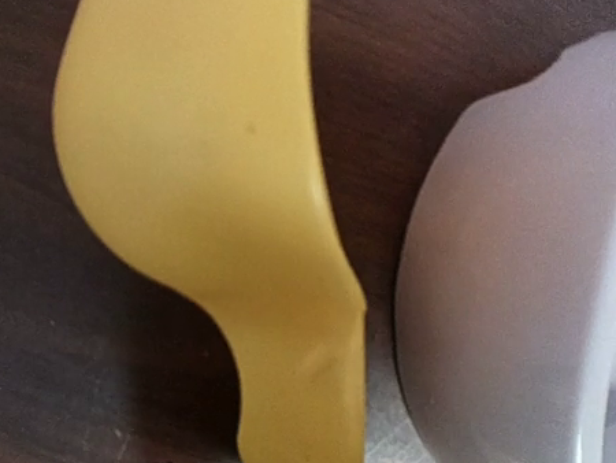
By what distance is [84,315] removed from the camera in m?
0.099

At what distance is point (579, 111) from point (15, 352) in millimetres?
138

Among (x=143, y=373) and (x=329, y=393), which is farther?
(x=143, y=373)

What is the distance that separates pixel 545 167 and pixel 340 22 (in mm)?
59

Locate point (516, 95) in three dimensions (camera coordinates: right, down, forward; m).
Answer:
(0.048, -0.031, 0.096)

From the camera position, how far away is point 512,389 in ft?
0.250

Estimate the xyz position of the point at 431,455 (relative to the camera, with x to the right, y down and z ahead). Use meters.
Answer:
(0.036, 0.062, 0.116)

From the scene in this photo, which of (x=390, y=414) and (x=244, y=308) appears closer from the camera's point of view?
(x=244, y=308)

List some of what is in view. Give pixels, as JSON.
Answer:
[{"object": "yellow scoop", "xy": [212, 169]}]

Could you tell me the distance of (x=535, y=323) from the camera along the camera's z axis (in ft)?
0.238

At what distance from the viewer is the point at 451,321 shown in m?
0.092

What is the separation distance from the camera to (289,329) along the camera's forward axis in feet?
0.213

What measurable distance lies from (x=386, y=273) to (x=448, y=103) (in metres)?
0.046

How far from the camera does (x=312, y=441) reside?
71 mm

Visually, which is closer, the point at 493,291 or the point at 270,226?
the point at 270,226

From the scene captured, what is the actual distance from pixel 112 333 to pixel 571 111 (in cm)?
11.1

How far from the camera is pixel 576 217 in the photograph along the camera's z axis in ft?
0.227

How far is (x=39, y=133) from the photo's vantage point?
95 millimetres
